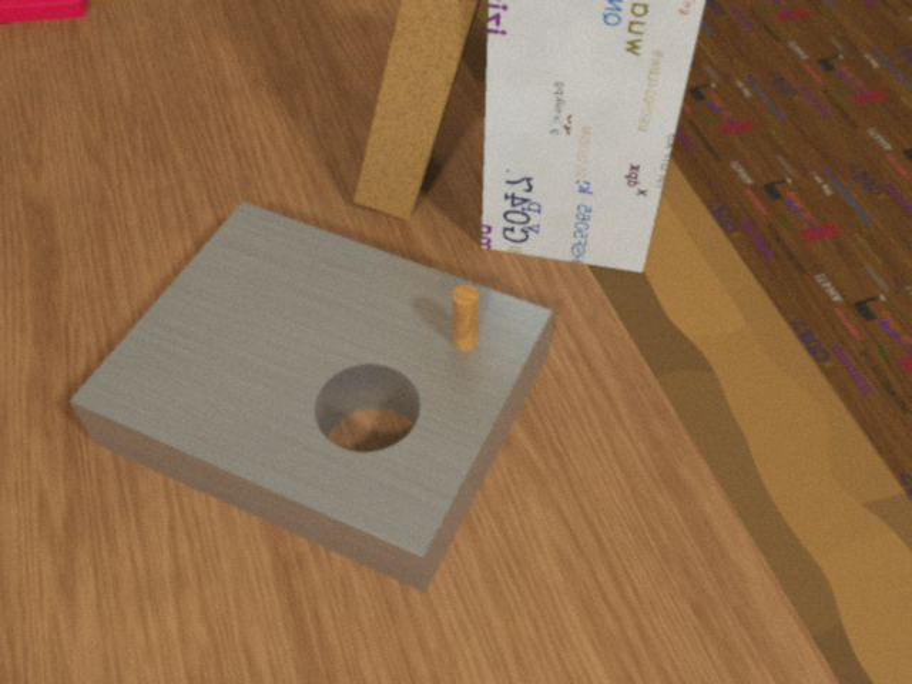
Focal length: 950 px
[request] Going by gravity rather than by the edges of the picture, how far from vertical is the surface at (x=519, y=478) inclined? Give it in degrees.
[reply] 90 degrees
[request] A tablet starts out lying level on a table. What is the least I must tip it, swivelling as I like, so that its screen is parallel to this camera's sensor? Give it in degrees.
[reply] 38 degrees
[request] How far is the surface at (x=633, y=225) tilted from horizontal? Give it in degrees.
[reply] 90 degrees
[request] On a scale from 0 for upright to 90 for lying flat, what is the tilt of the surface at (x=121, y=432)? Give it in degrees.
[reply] 0 degrees
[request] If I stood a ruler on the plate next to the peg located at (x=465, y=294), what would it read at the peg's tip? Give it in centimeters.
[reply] 2.3 centimetres
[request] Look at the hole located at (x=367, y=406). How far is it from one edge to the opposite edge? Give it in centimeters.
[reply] 3.2 centimetres
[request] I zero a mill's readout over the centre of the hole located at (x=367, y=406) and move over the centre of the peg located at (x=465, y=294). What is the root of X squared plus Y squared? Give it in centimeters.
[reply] 3.8 centimetres
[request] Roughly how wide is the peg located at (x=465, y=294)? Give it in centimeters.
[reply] 0.8 centimetres
